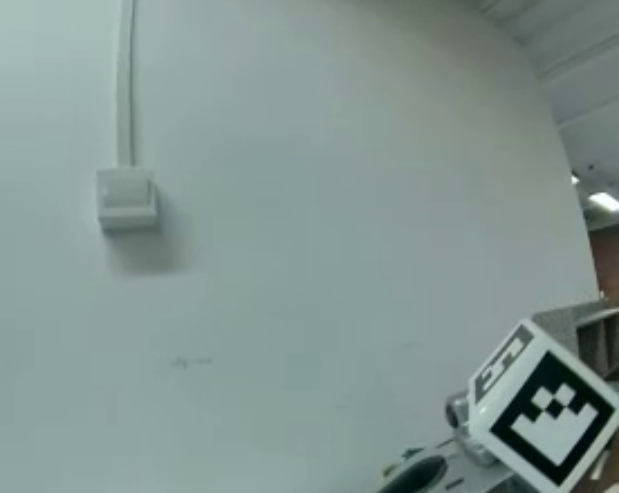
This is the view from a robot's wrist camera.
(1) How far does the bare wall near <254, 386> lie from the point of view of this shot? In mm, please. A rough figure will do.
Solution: 526
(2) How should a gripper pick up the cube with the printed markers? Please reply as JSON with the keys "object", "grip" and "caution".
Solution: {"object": "white cube with black printed markers", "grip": "close gently on two opposite faces, if it turns out to be loose", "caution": "check first whether it is fixed to something, and avoid scuffing the printed patterns"}
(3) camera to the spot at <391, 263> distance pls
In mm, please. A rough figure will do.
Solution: 746
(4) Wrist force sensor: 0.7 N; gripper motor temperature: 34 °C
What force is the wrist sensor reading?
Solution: The wrist force sensor reads 0.7 N.
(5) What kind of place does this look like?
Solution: Indoors, facing a plain wall
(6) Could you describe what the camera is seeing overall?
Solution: Most of the view is a pale, plain wall with a small white switch-like box on it and a strip of conduit running up from the box. At the lower right is a white cube with black and white printed patterns, next to some partly visible hardware. Beyond the wall's edge on the right, a ceiling and a bright light can be seen.
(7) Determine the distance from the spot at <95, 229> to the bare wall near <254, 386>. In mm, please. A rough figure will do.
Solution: 363
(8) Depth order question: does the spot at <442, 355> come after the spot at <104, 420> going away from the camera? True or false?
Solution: true
